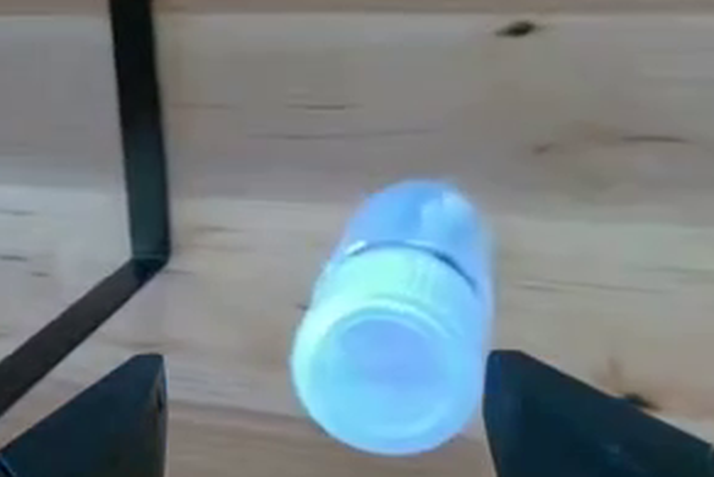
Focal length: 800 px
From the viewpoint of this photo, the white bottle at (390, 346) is 13cm away.
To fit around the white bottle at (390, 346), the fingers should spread 3cm.
